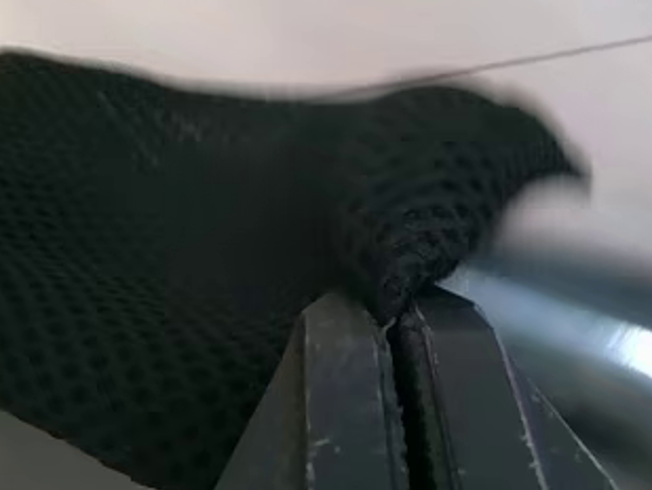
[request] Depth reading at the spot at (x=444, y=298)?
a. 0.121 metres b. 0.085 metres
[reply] b. 0.085 metres
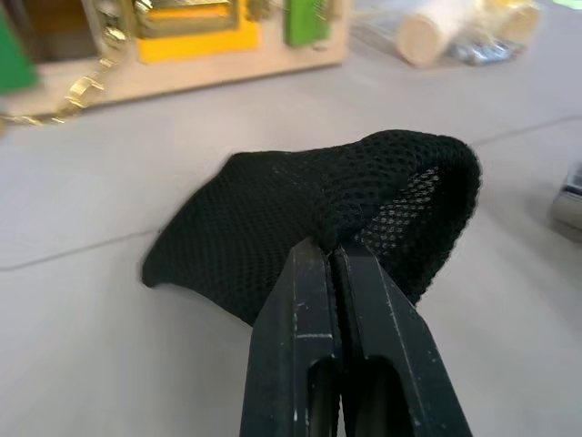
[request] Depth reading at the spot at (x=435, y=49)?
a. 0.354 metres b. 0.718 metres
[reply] a. 0.354 metres
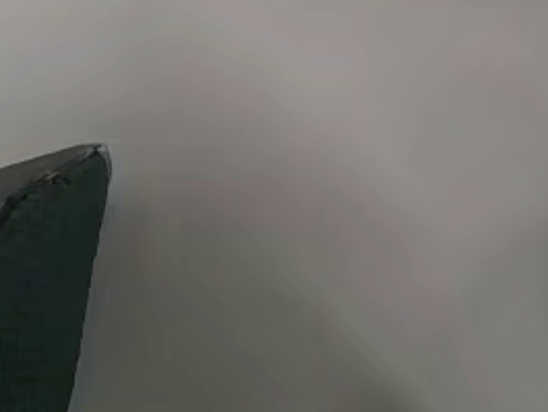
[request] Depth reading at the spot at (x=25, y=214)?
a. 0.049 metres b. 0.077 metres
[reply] b. 0.077 metres
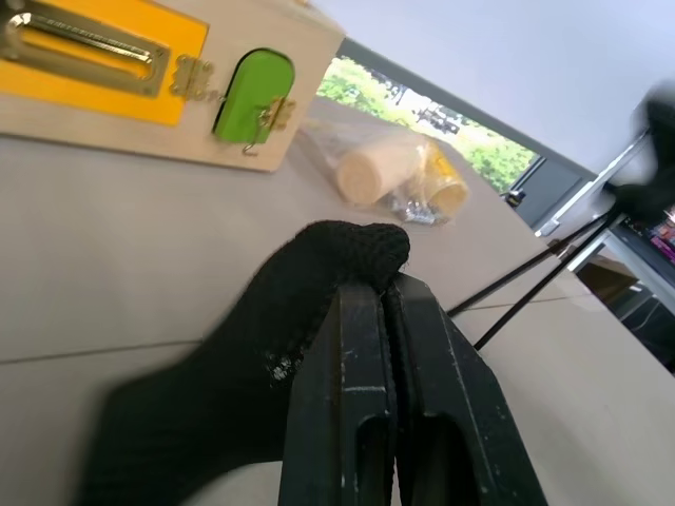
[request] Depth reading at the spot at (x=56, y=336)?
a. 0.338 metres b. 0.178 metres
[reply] b. 0.178 metres
